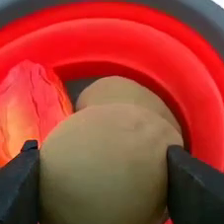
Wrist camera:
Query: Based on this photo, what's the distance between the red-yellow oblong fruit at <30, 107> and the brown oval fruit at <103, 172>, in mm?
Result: 105
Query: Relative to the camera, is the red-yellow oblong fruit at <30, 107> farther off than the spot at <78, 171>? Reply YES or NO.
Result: YES
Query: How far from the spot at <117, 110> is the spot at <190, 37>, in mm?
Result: 98
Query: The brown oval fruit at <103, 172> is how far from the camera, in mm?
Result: 93
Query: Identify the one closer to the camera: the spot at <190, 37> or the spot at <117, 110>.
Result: spot at <117, 110>
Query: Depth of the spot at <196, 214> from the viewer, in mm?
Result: 84
